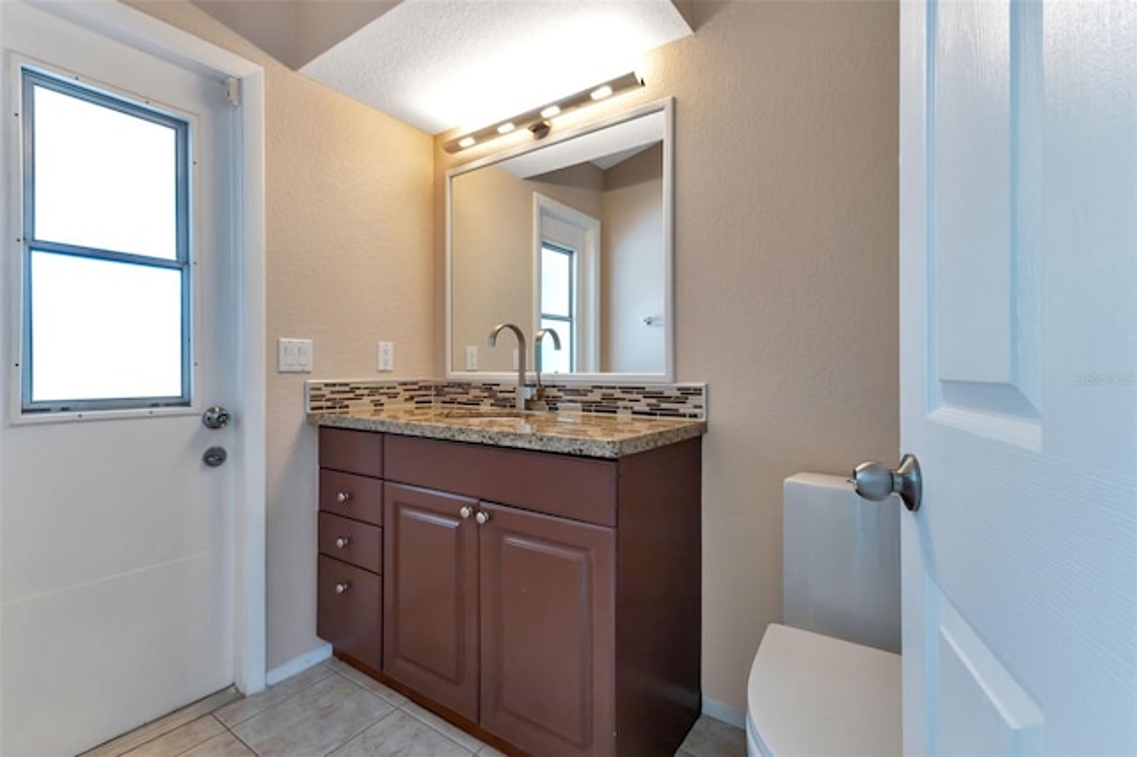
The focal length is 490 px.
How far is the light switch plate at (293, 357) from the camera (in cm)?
169.7
